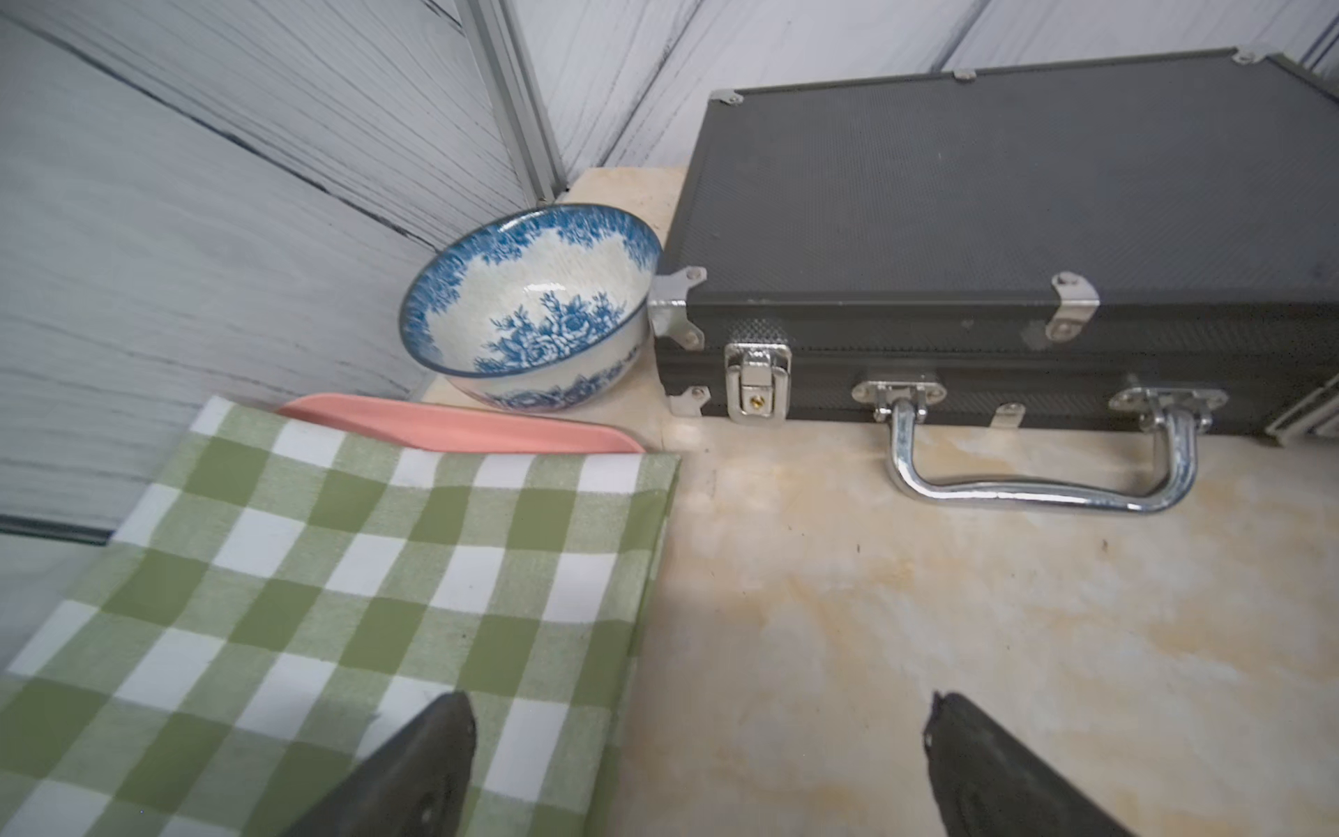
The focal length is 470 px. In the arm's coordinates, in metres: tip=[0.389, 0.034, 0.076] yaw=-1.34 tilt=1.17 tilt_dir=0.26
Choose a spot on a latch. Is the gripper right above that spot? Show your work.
Latch: at (755, 361)
Spot straight below the gripper: (695, 744)
Offset right in the image ≈ 0.029 m
Offset up in the image ≈ 0.106 m
Image right, in the arm's axes = (cos(yaw), sin(yaw)) = (cos(-1.34), sin(-1.34)) = (0.229, -0.973)
Image up, in the arm's axes = (-sin(yaw), cos(yaw)) = (0.973, 0.229)
Move = offset right * image right + offset up * image up = 0.029 * (0.229, -0.973) + 0.106 * (0.973, 0.229) = (0.110, -0.004) m
New position = tip + move = (0.389, 0.034) + (0.110, -0.004) = (0.499, 0.030) m
Distance to move = sqrt(0.110^2 + (-0.004)^2) = 0.110 m
Lined up (within 0.02 m)? 0.110 >= 0.02, so no
